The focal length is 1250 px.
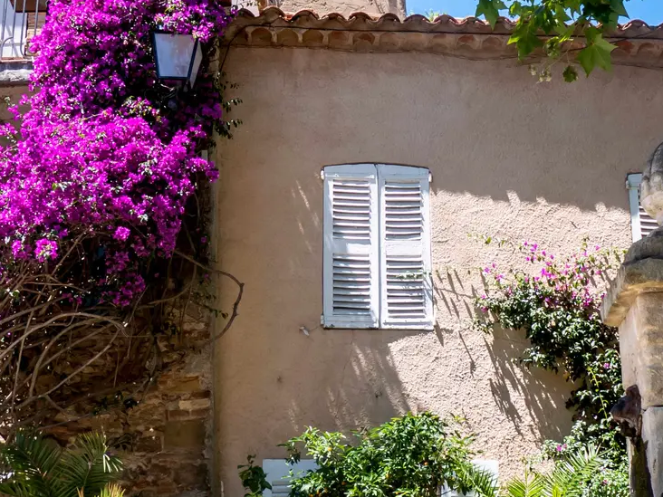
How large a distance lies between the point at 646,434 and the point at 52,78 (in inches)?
228

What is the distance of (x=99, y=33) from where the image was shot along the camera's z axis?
9157 mm

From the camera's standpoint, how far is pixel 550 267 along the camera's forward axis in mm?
9439

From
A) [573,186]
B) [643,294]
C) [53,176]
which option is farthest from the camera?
[573,186]

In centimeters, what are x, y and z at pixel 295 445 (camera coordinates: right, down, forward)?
(-24, 135, 856)

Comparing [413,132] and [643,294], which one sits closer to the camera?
[643,294]

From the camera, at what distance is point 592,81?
1007 cm

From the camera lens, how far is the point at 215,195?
950 cm

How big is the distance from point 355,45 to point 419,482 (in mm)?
3699

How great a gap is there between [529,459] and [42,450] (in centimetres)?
338

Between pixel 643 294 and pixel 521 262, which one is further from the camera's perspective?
pixel 521 262

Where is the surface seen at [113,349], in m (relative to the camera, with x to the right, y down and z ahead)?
(-1.55, 0.73, 9.05)

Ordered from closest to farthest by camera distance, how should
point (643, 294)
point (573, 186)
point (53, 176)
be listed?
point (643, 294) → point (53, 176) → point (573, 186)

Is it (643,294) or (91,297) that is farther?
(91,297)

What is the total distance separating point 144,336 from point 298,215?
1.50 metres

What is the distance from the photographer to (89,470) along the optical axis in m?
8.14

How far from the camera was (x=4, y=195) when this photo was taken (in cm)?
831

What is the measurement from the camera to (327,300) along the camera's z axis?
9.37 meters

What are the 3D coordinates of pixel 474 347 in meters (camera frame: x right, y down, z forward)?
(1.07, 0.74, 9.29)

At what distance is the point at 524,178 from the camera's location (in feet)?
32.2

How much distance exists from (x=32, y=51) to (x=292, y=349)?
2.97 meters

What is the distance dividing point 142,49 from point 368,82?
1.85 meters

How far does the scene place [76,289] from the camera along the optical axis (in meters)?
8.55
